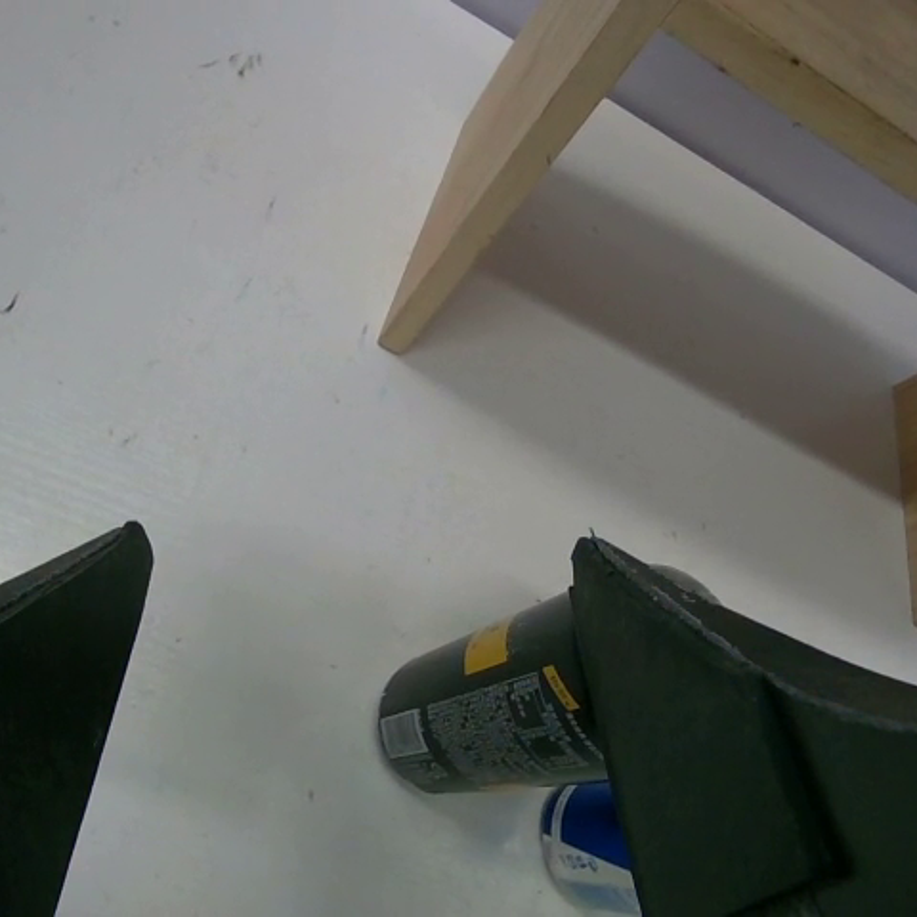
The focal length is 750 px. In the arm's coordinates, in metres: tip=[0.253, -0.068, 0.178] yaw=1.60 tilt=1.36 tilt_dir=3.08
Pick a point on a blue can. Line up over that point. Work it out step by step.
Blue can: pixel (587, 858)
Spot straight below the gripper: (195, 688)
Gap right in the image ≈ 0.151 m
Gap up in the image ≈ -0.058 m
Image right, in the arm's axes = (cos(yaw), sin(yaw)) = (cos(1.60), sin(1.60)) = (-0.029, 1.000)
Image up, in the arm's axes = (-sin(yaw), cos(yaw)) = (-1.000, -0.029)
Move = gap right × image right + gap up × image up = 0.151 × (-0.029, 1.000) + (-0.058) × (-1.000, -0.029) = (0.054, 0.153) m
New position = tip + move = (0.253, -0.068) + (0.054, 0.153) = (0.307, 0.085) m
Length of the move = √(0.054² + 0.153²) = 0.162 m
Lined up to begin with (within 0.02 m)? 0.162 ≥ 0.02, so no
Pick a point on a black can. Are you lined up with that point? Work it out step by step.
Black can: pixel (490, 711)
Spot straight below the gripper: (195, 688)
Gap right in the image ≈ 0.076 m
Gap up in the image ≈ -0.016 m
Image right, in the arm's axes = (cos(yaw), sin(yaw)) = (cos(1.60), sin(1.60)) = (-0.029, 1.000)
Image up, in the arm's axes = (-sin(yaw), cos(yaw)) = (-1.000, -0.029)
Move = gap right × image right + gap up × image up = 0.076 × (-0.029, 1.000) + (-0.016) × (-1.000, -0.029) = (0.014, 0.076) m
New position = tip + move = (0.253, -0.068) + (0.014, 0.076) = (0.267, 0.008) m
Length of the move = √(0.014² + 0.076²) = 0.077 m
Lined up (within 0.02 m)? 0.077 ≥ 0.02, so no
